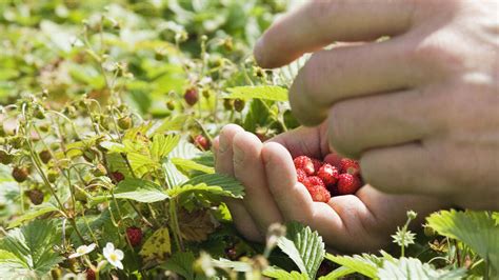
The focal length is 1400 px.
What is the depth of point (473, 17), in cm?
75.5
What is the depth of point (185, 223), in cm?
92.0
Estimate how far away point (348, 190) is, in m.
0.96
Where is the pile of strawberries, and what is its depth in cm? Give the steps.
Position in the image: (328, 176)
Edge pixels: (296, 172), (361, 180)
Apparent size = √((361 − 296)² + (180 − 172)²) = 65 px
True size ≈ 4.5 cm
Depth = focal length × true size / apparent size = 1400 × 4.5 / 65 = 96.9 cm
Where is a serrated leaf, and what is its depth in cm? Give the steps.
Position in the image: (212, 185)
Edge pixels: (168, 190), (243, 186)
Apparent size = √((243 − 168)² + (190 − 186)²) = 75 px
True size ≈ 4.8 cm
Depth = focal length × true size / apparent size = 1400 × 4.8 / 75 = 89.6 cm
